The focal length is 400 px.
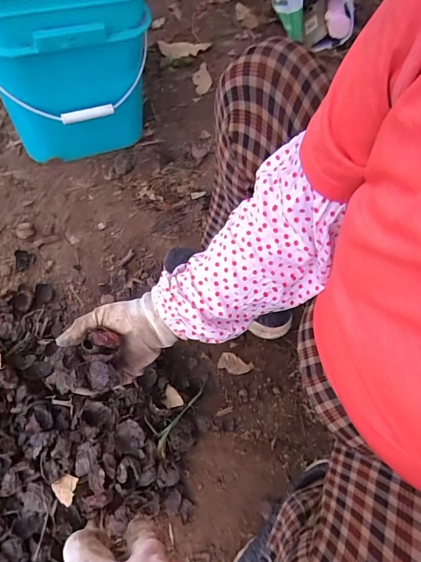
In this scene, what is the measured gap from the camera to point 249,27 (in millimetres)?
1262

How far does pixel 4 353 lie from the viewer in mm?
639

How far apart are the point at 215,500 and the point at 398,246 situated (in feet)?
1.701

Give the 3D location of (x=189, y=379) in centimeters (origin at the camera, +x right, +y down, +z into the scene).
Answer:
(-3.6, 17.1, 67.7)

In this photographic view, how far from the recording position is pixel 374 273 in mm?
263

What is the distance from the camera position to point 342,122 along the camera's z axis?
11.24 inches

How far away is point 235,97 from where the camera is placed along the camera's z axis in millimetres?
438

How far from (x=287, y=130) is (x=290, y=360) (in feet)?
1.442

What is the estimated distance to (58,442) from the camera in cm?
54.3

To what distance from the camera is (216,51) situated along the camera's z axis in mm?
1166

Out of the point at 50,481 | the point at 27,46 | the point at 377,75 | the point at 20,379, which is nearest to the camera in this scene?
the point at 377,75

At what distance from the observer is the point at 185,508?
22.99 inches

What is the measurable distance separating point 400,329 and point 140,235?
652 millimetres

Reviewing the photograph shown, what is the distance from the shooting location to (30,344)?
671 millimetres

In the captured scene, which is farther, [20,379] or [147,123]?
[147,123]

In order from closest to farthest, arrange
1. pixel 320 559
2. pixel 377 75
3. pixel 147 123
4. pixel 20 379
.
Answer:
pixel 377 75, pixel 320 559, pixel 20 379, pixel 147 123

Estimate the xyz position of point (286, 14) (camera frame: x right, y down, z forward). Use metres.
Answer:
(0.237, -0.824, 1.253)

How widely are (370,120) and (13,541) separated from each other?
0.645 m

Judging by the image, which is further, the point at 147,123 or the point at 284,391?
the point at 147,123

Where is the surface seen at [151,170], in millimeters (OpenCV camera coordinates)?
(-139, -260, 947)

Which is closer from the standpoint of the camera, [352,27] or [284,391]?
[284,391]

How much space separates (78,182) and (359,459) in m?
0.794

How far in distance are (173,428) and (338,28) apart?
118.6 centimetres
